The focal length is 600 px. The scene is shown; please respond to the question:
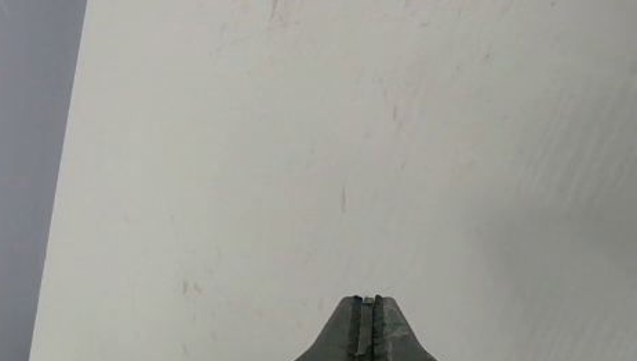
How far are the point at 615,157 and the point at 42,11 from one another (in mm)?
413

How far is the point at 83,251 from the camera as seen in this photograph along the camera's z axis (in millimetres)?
426

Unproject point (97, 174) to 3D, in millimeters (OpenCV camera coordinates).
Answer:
(-144, -4, 409)

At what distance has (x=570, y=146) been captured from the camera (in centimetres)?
18.7

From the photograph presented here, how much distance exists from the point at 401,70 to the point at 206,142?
0.433 ft

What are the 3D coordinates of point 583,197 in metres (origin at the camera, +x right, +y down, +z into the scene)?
(0.087, 0.005, 0.184)

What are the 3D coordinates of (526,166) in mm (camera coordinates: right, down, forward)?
(73, -6, 198)

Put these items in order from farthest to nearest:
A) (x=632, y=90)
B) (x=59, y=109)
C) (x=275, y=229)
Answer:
(x=59, y=109)
(x=275, y=229)
(x=632, y=90)

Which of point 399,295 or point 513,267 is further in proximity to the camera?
point 399,295

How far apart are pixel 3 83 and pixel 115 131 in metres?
0.125

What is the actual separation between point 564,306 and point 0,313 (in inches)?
20.09

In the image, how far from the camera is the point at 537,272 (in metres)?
0.195

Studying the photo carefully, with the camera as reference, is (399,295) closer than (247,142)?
Yes

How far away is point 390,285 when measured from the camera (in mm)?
241

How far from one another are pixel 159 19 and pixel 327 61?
137 mm

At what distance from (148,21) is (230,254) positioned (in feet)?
0.488

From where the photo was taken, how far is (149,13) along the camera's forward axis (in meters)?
0.362

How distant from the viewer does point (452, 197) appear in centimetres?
22.0

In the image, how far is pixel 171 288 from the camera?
0.354 metres

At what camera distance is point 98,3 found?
1.319 ft

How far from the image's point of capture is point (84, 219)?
16.63 inches

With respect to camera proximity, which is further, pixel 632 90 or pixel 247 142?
pixel 247 142

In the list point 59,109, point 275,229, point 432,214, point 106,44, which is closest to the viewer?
point 432,214
